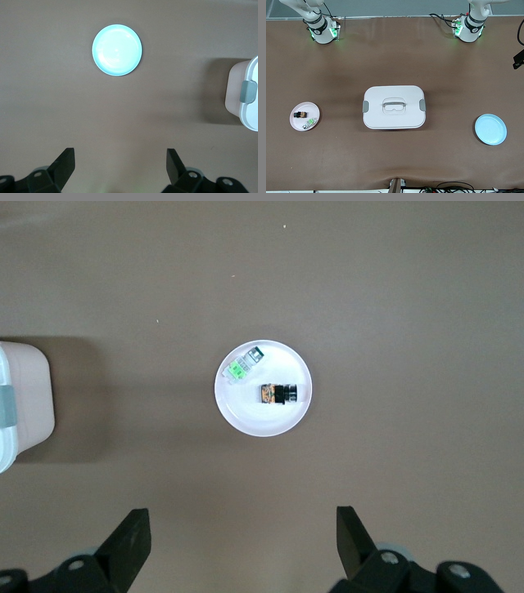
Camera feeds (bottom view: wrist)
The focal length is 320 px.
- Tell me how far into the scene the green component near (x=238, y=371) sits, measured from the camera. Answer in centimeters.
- roughly 58.5 centimeters
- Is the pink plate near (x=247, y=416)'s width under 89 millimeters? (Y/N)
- N
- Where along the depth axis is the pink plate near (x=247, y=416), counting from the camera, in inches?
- roughly 24.6 inches
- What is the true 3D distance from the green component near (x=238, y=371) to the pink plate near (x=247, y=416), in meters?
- roughly 0.095 meters
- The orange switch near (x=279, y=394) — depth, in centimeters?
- roughly 59.0 centimeters
